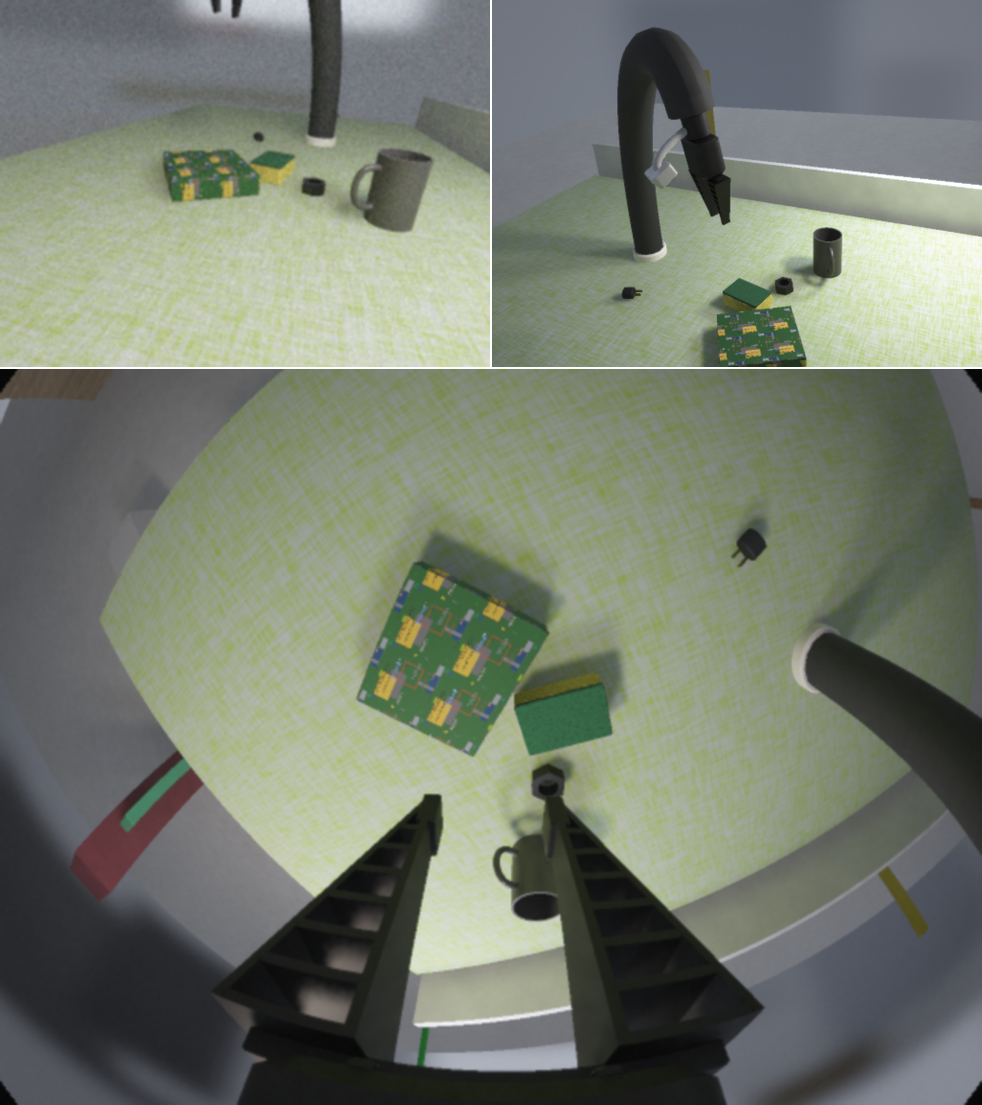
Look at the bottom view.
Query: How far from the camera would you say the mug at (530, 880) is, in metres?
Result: 0.430
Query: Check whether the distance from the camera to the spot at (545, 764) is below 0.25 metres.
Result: no
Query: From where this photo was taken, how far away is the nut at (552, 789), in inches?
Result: 17.6
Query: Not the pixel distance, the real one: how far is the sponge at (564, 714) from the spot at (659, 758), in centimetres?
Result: 15.8
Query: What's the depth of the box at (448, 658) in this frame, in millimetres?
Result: 347
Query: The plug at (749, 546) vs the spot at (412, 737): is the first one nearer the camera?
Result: yes
